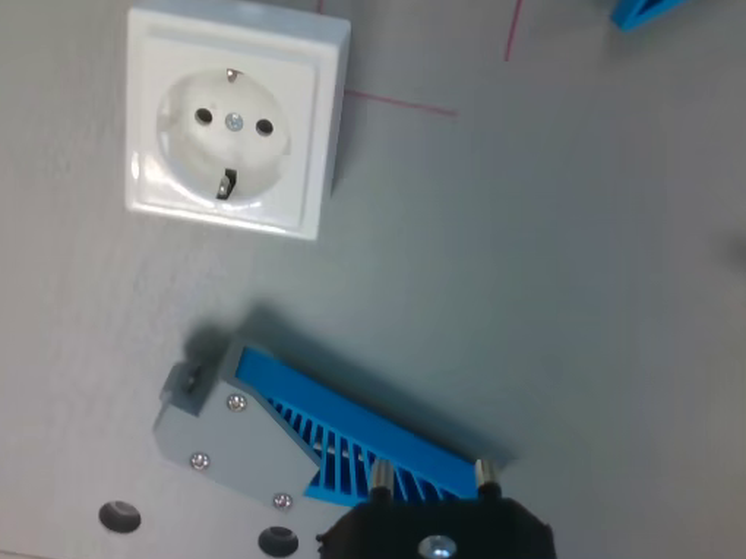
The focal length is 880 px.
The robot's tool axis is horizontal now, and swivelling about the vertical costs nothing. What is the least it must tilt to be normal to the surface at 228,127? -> About 82°
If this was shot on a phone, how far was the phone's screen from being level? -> About 23°
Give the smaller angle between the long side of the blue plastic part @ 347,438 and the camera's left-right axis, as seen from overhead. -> About 32°
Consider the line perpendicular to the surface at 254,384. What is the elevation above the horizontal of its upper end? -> About 1°
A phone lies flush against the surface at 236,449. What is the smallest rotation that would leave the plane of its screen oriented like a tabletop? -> About 1°
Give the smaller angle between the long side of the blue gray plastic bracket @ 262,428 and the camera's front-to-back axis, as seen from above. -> About 65°
